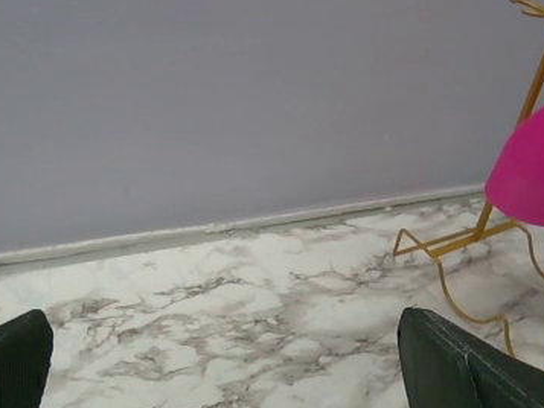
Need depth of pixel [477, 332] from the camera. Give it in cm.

67.1 centimeters

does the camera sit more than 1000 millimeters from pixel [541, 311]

no

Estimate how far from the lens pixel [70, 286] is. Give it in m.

0.653 meters

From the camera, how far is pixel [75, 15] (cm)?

56.9 centimeters

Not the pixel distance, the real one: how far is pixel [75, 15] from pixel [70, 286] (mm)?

284 millimeters

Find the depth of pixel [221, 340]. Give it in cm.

61.7 centimeters

